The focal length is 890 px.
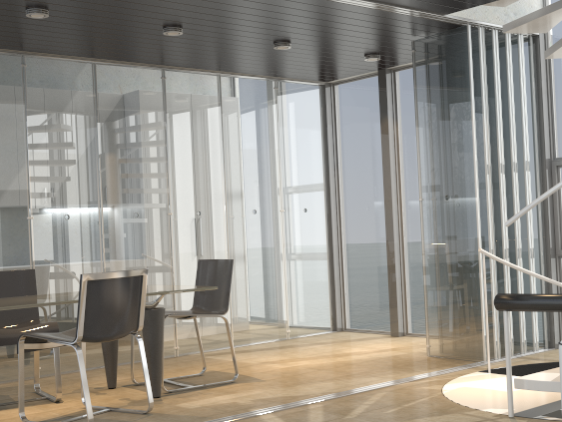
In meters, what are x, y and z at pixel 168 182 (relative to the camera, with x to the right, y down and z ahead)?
(-1.04, -0.27, 8.26)

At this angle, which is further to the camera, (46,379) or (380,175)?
(380,175)

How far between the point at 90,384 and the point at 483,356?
3072mm

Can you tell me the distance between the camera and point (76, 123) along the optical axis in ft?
25.5

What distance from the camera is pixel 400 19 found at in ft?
22.2

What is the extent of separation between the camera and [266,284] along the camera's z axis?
29.3ft

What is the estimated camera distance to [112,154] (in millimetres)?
7963

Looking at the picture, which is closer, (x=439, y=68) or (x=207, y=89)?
(x=439, y=68)

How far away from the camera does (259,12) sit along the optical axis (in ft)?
21.0

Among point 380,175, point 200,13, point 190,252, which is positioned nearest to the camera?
point 200,13

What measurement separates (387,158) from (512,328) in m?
2.46

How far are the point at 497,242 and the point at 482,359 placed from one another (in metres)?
0.96

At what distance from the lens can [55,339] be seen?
5.37 meters

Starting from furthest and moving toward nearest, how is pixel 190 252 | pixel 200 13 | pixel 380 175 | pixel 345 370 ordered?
1. pixel 380 175
2. pixel 190 252
3. pixel 345 370
4. pixel 200 13

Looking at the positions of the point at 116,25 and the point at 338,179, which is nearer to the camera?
the point at 116,25

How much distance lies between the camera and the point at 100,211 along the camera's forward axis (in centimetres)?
787

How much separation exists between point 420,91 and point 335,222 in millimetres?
2534

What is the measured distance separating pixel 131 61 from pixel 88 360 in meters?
2.66

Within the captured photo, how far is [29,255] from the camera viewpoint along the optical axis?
7.40 m

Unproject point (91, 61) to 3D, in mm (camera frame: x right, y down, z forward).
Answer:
(-1652, -1308, 7864)

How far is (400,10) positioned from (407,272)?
127 inches

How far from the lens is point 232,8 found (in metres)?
6.26

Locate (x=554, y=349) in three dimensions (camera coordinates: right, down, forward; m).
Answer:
(2.32, 1.18, 7.36)
